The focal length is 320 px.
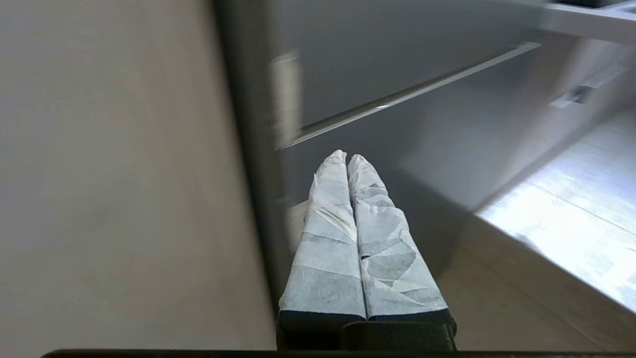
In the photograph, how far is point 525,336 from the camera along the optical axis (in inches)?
38.43
